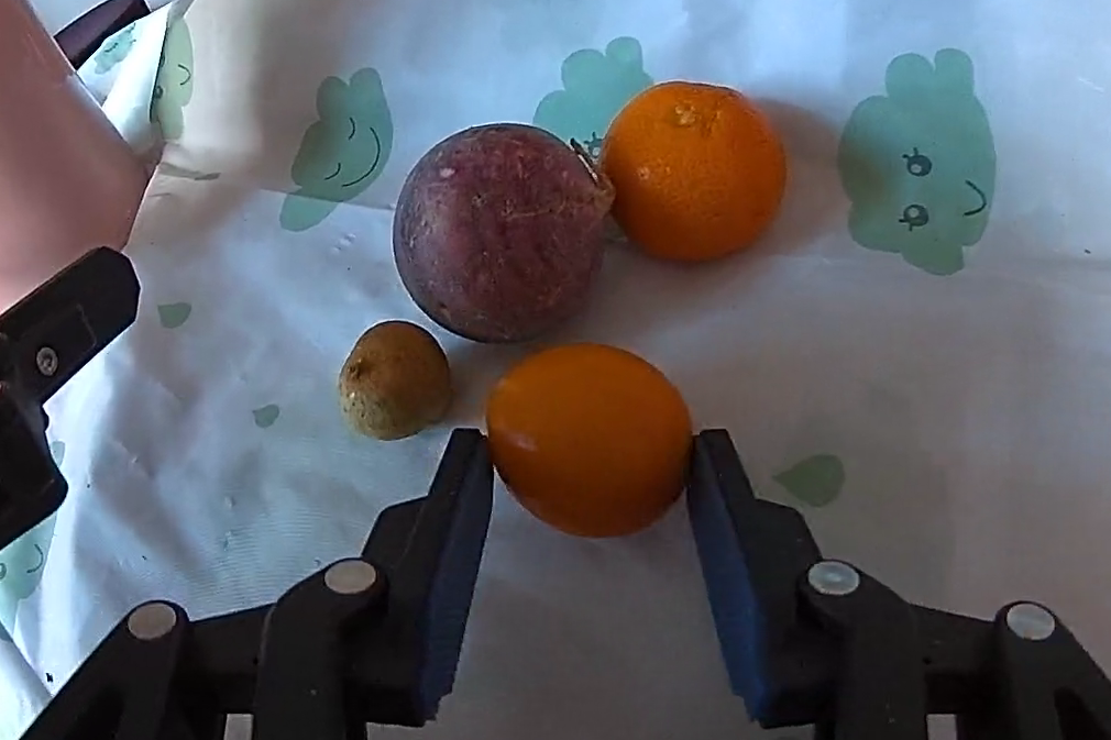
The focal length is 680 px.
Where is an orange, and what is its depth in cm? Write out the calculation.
Position in the image: (591, 432)
Edges: (490, 440), (690, 440)
Apparent size = 690 − 490 = 200 px
Actual size ≈ 3.4 cm
Depth = focal length × actual size ÷ apparent size = 680 × 3.4 ÷ 200 = 11.6 cm
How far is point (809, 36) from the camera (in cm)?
17.2
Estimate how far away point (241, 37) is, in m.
0.239
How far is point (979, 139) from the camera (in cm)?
15.6
